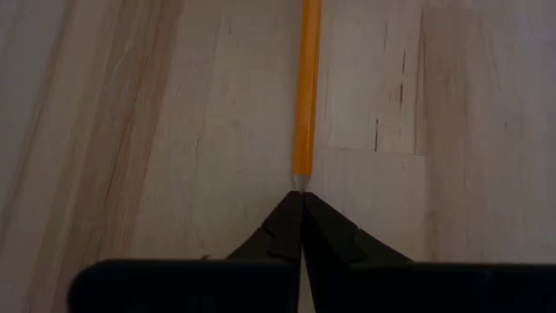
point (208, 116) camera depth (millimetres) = 111
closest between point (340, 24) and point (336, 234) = point (336, 234)
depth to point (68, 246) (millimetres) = 101
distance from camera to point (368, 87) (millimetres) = 116
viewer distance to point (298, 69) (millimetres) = 116
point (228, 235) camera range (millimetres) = 104
